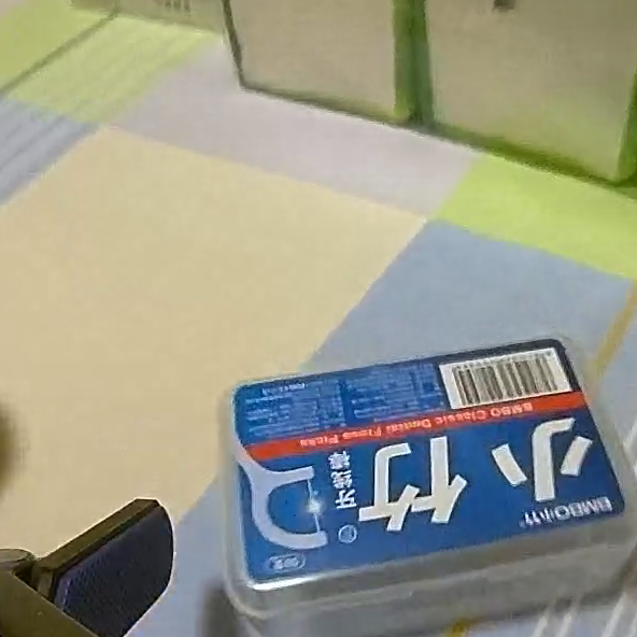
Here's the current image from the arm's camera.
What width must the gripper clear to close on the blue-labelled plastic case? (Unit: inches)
2.3 in
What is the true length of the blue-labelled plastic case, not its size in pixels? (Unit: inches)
3.2 in
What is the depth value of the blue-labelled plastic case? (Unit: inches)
6.2 in
